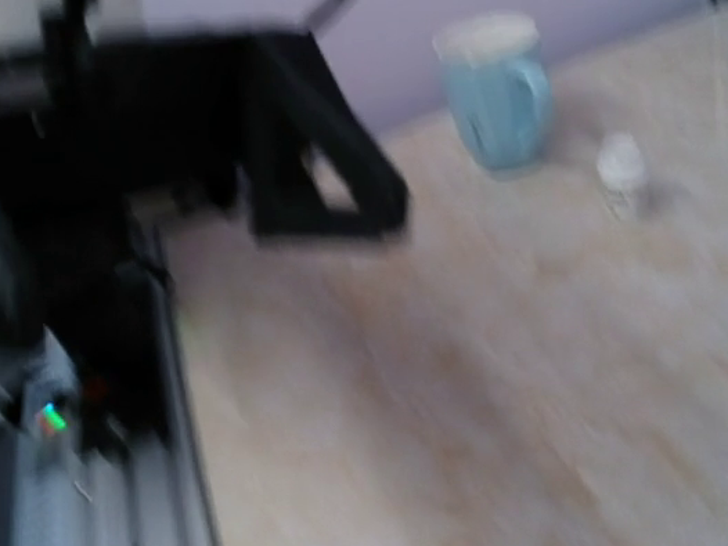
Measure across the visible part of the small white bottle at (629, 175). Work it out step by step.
Actual size ~ 3.2 cm
Endpoints: (602, 182), (646, 171)
Size in the image = sqrt((646 - 602)**2 + (182 - 171)**2) = 45 px
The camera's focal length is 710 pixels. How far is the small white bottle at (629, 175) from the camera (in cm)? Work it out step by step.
Distance = focal length * actual size / size in the image = 710 * 3.2 / 45 = 50.5 cm
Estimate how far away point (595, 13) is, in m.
0.78
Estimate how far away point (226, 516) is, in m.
0.38
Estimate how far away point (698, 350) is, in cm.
38.6
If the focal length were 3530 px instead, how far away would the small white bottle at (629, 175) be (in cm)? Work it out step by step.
Distance = focal length * actual size / size in the image = 3530 * 3.2 / 45 = 251.0 cm
